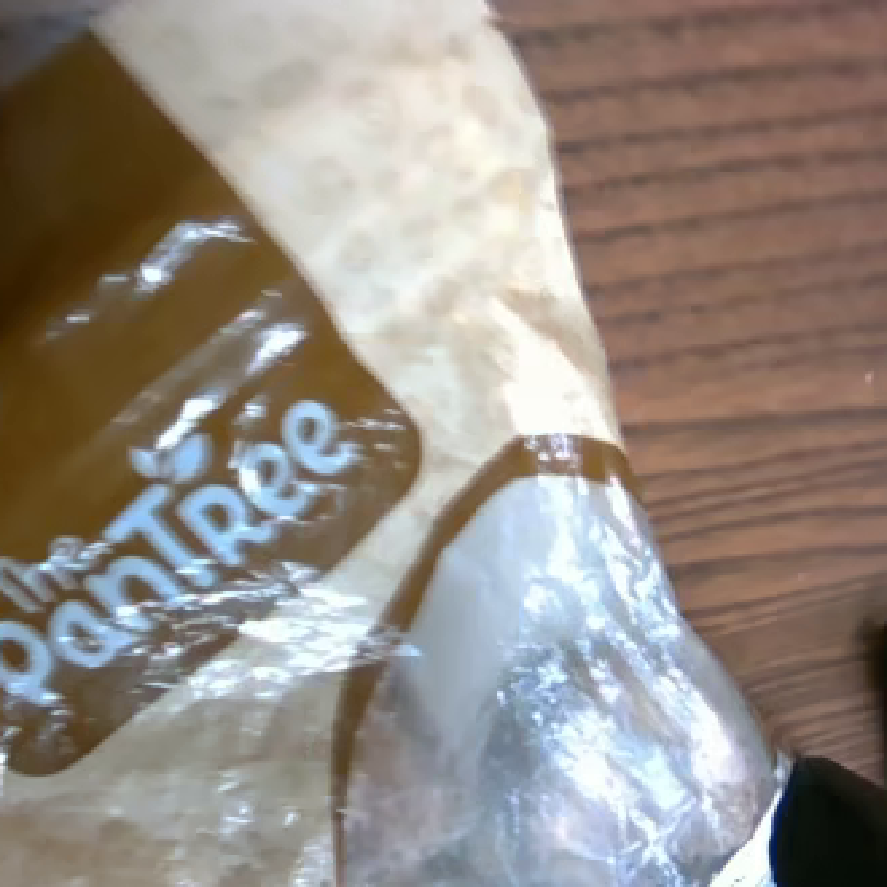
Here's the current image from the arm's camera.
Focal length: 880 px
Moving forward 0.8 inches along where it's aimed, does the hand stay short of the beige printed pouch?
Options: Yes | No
Yes

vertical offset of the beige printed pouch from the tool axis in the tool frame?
0.7 inches up.

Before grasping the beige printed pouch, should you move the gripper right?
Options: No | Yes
No

